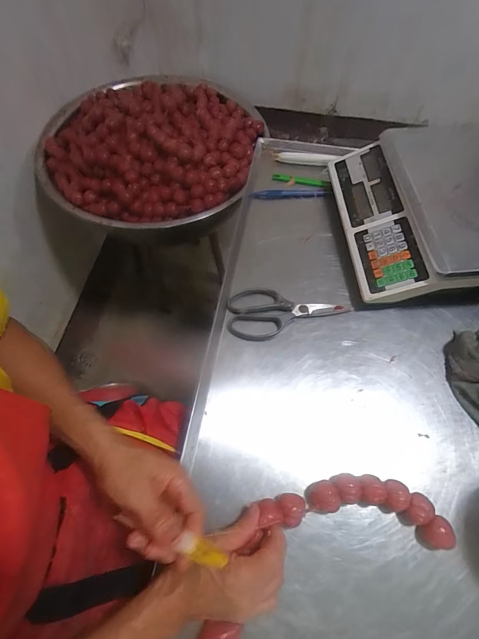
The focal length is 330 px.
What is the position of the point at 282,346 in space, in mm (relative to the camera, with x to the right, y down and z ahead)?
(69, 44, 537)

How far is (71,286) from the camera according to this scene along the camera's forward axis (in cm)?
112.4

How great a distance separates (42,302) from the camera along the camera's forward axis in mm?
1092

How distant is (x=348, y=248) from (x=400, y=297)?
12.7 centimetres

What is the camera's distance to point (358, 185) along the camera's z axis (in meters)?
0.613

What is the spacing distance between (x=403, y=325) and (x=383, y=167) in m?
0.278

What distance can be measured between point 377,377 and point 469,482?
17.6cm

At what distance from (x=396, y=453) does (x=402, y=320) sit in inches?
8.50

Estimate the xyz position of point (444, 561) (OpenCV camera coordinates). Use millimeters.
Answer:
(253, 300, 412)

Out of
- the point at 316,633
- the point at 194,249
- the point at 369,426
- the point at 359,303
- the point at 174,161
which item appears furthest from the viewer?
the point at 194,249

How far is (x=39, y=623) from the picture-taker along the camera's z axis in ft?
1.111

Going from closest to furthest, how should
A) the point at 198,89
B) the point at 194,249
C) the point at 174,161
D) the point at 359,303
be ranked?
the point at 359,303, the point at 174,161, the point at 198,89, the point at 194,249

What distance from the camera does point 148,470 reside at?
1.097 feet

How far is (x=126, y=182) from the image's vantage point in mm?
832

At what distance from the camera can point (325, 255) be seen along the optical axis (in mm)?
605

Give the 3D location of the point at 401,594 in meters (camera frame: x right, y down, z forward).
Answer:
(0.192, 0.326, 0.395)

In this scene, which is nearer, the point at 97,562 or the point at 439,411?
the point at 97,562

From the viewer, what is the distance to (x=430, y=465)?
462 millimetres

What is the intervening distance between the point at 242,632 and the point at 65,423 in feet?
1.015

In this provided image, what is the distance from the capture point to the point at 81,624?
0.371 meters

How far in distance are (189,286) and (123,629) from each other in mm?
1173

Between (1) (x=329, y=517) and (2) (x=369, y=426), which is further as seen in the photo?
(2) (x=369, y=426)

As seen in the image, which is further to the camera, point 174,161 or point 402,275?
point 174,161
